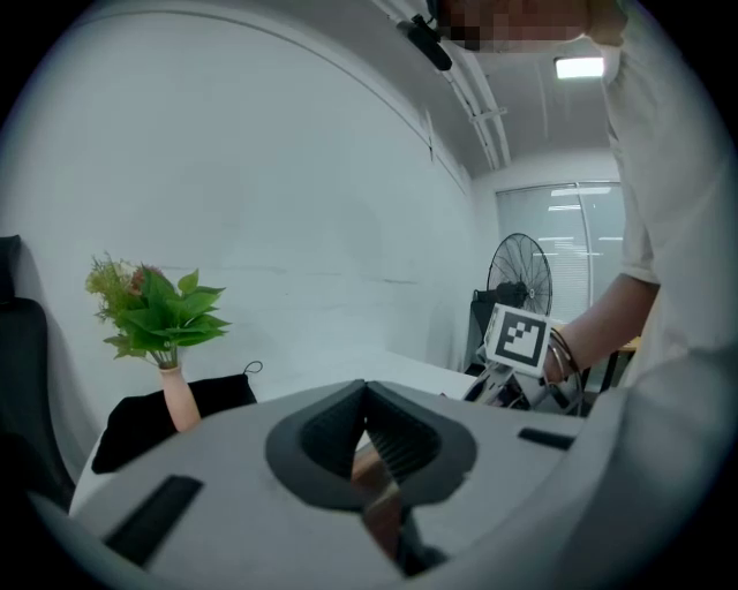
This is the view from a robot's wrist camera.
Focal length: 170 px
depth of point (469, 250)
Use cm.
It's about 172 cm away.

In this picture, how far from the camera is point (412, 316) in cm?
About 91 cm from the camera.

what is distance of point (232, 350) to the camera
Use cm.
The camera is 36 cm from point (232, 350).

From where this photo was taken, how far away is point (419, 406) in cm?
It's about 7 cm away.

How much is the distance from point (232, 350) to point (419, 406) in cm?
Best guess: 47 cm.

